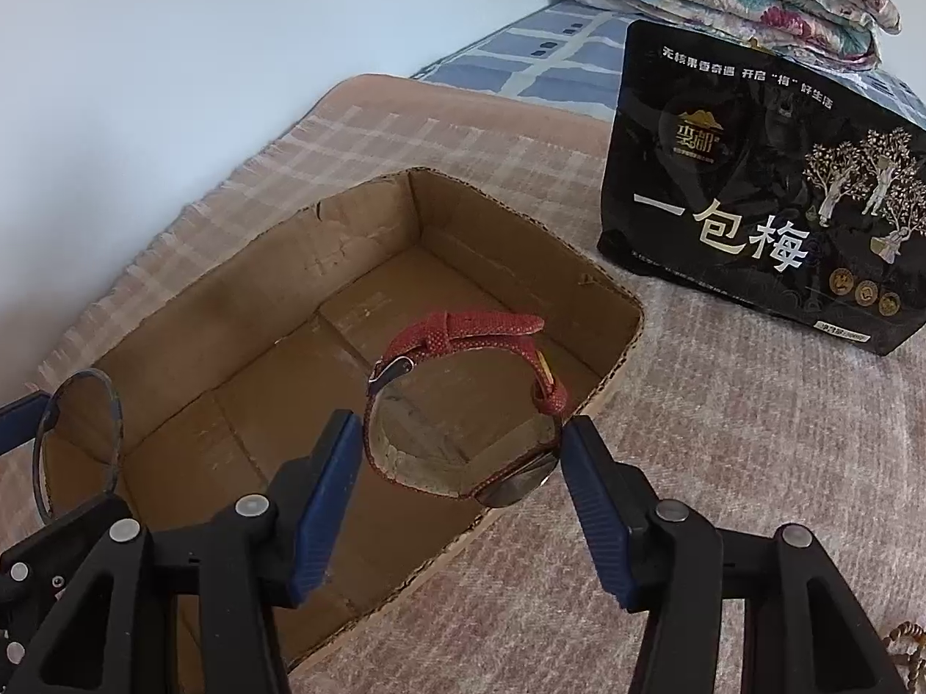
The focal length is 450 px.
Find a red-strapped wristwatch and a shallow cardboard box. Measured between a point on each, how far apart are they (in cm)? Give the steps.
Red-strapped wristwatch: at (445, 409), depth: about 21.3 cm
Shallow cardboard box: at (229, 382), depth: about 23.5 cm
Offset in the image plane: about 12.6 cm
Depth offset = 23.5 - 21.3 = 2.2 cm
Distance = sqrt(offset in the image plane^2 + depth offset^2) = sqrt(12.6^2 + 2.2^2) = 12.8 cm
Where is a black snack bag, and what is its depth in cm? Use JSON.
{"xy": [759, 183], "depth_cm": 19.7}
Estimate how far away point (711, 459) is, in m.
0.185
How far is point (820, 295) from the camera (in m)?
0.204
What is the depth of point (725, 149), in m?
0.198
